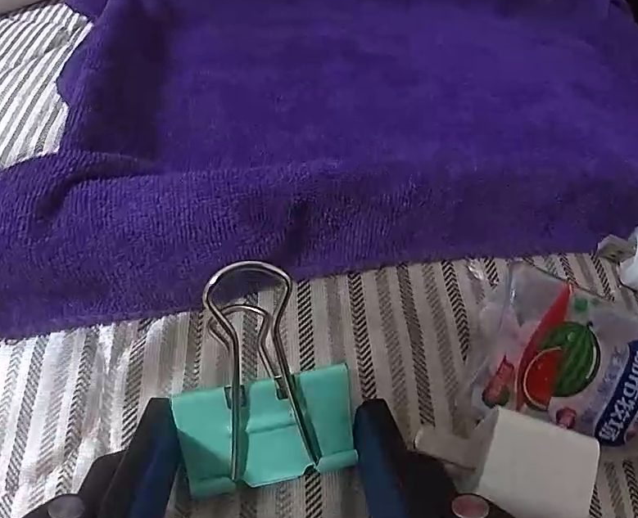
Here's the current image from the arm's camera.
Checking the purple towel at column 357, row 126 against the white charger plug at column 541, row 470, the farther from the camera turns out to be the purple towel.
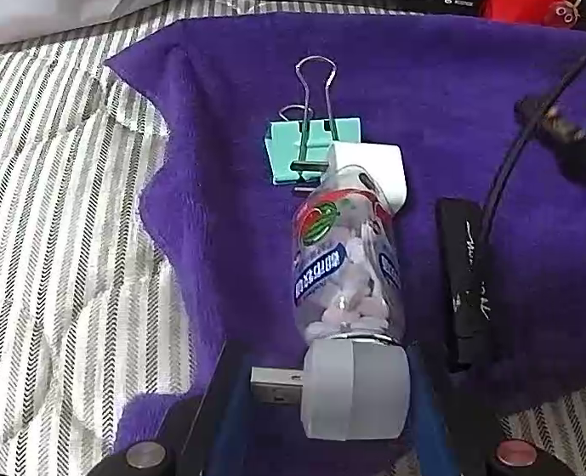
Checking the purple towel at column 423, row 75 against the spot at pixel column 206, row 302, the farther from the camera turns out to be the purple towel at column 423, row 75.
